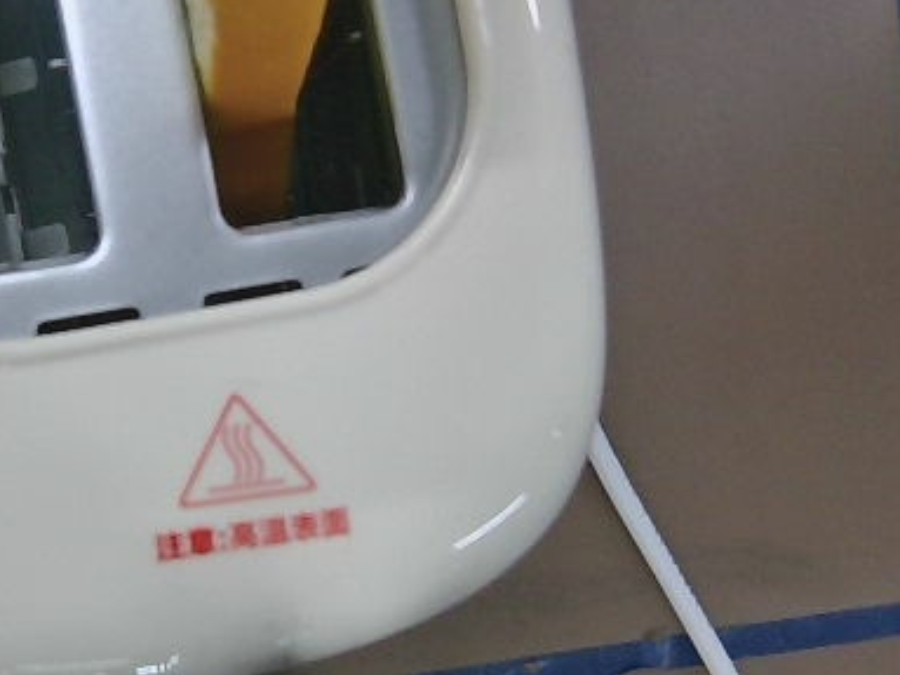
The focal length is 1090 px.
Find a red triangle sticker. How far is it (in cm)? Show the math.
Pixel: (245, 464)
Edge pixels: (201, 507), (278, 438)
Apparent size = √((278 - 201)² + (507 - 438)²) = 103 px
Actual size ≈ 1.3 cm
Depth = focal length · actual size / apparent size = 1090 · 1.3 / 103 = 13.8 cm
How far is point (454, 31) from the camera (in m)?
0.148
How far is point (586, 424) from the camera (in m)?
0.152
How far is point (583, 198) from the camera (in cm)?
15.0
